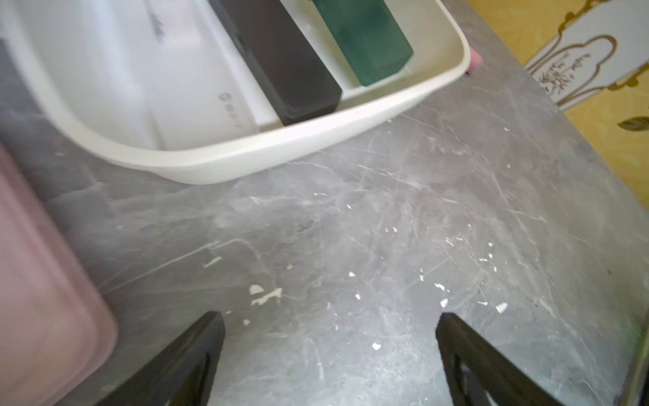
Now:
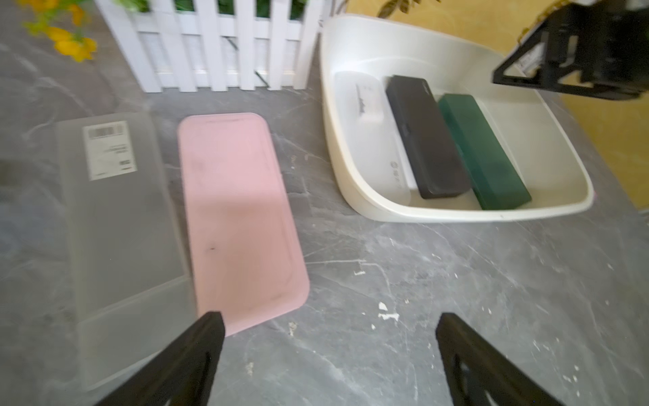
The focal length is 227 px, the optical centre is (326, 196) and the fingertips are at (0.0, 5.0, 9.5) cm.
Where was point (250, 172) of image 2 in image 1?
out of view
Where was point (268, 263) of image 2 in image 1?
out of view
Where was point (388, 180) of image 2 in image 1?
[220, 121]
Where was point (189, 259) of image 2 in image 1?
out of view
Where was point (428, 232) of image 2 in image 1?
[305, 168]
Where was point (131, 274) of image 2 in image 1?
out of view
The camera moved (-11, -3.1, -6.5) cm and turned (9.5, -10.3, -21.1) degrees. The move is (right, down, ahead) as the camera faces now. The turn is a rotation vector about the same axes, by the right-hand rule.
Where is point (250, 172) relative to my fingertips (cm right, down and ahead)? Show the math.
In image 1: out of view, so can't triangulate
Depth ≈ 23.0 cm
Right of the camera ≈ -7.6 cm
Down from the camera ≈ -2.3 cm
From the fingertips = (right, down, depth) - fingertips = (-7.6, -2.3, 23.0) - (0.0, 5.0, 9.5) = (-7.6, -7.3, 13.5) cm
If I closed now, would that point be between the fingertips? no
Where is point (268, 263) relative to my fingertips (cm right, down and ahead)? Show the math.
In image 1: out of view, so can't triangulate
Depth ≈ 20.0 cm
Right of the camera ≈ -5.1 cm
Down from the camera ≈ 5.5 cm
From the fingertips = (right, down, depth) - fingertips = (-5.1, 5.5, 20.0) - (0.0, 5.0, 9.5) = (-5.1, 0.5, 10.5) cm
If I closed now, would that point be between the fingertips? no
